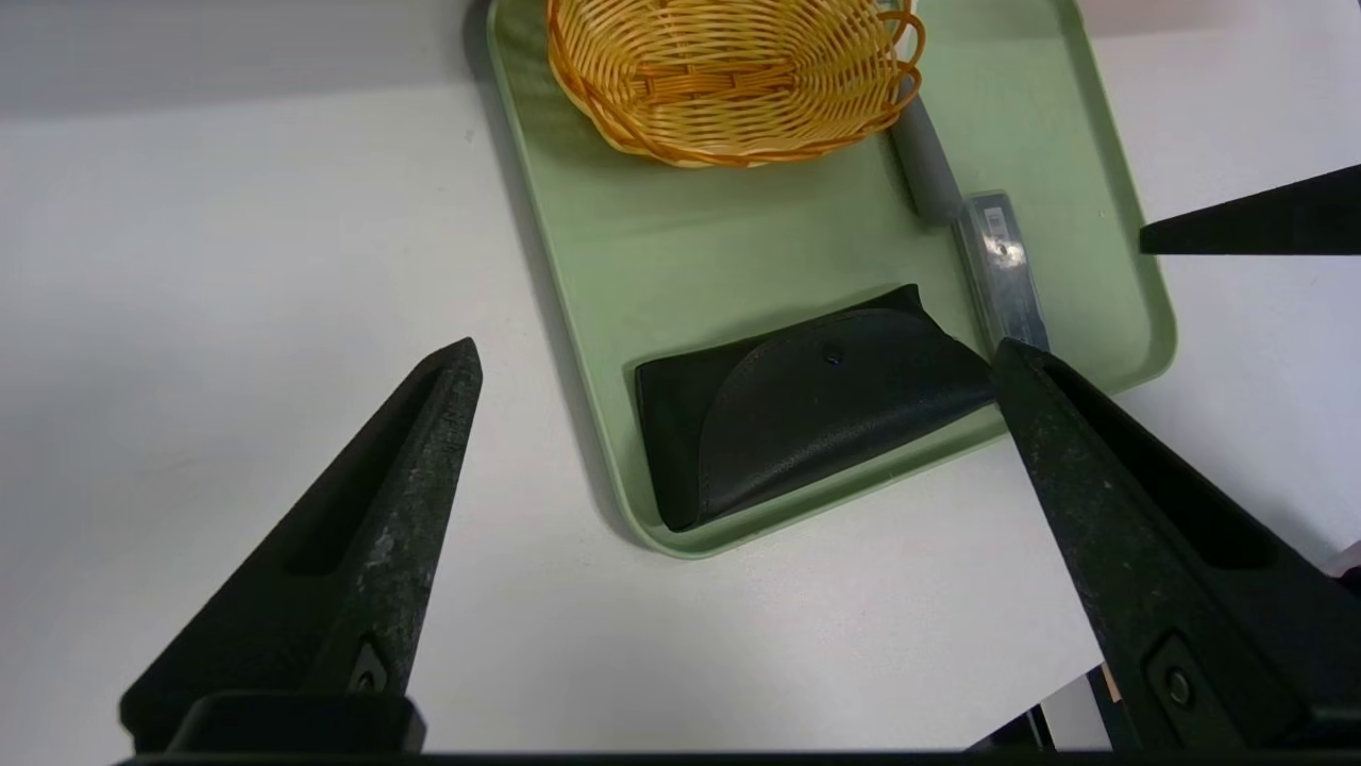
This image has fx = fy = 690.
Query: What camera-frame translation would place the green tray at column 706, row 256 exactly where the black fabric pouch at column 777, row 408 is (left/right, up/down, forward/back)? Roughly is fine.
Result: right 28 millimetres, down 69 millimetres and back 38 millimetres
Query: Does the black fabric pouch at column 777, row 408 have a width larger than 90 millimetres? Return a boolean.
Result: false
